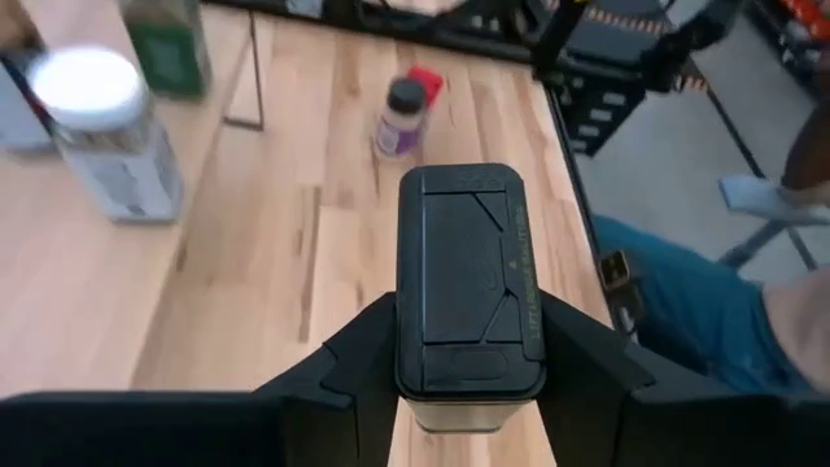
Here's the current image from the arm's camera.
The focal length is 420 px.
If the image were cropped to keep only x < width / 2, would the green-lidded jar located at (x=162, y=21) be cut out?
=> No.
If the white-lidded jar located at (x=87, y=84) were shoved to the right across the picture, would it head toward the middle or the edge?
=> The middle.
